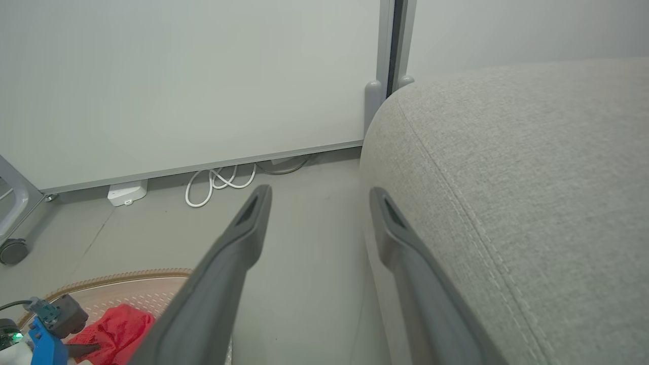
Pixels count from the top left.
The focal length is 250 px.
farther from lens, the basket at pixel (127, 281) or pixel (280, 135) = Pixel (280, 135)
